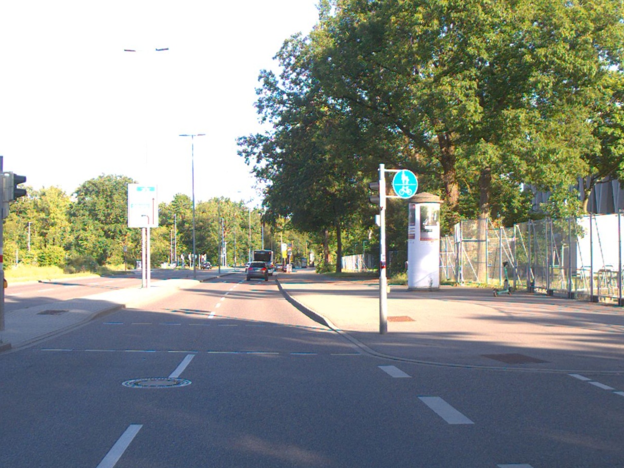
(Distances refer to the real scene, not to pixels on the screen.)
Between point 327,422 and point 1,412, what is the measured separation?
3.24 m

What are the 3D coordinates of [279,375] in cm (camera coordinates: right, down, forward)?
(-43, 180, 1099)

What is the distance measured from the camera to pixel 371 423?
7.72 m

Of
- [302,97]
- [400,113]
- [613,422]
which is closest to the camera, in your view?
[613,422]

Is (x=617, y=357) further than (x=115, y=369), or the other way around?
(x=617, y=357)

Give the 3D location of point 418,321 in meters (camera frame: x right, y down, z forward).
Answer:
(2.63, 2.07, 20.50)

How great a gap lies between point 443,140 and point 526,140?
1078 centimetres

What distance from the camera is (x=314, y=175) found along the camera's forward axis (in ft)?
222

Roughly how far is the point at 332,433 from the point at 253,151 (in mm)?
65124

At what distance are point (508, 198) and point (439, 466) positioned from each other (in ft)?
165

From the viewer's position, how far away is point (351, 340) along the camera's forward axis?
1662 centimetres

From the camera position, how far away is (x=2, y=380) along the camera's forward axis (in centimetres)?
1029

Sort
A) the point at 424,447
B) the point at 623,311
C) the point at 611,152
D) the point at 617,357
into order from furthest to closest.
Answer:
1. the point at 611,152
2. the point at 623,311
3. the point at 617,357
4. the point at 424,447

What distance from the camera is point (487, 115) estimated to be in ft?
141

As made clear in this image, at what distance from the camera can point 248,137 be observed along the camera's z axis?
7390 centimetres

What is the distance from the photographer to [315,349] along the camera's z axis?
14.8 m

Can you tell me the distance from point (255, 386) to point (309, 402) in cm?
124

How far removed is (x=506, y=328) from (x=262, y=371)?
7.80 metres

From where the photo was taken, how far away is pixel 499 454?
21.5 ft

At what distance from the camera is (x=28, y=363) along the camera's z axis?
39.0ft

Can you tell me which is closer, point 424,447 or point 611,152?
point 424,447

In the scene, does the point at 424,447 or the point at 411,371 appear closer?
the point at 424,447

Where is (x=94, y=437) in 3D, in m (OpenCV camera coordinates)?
(-1.89, 1.69, 7.08)
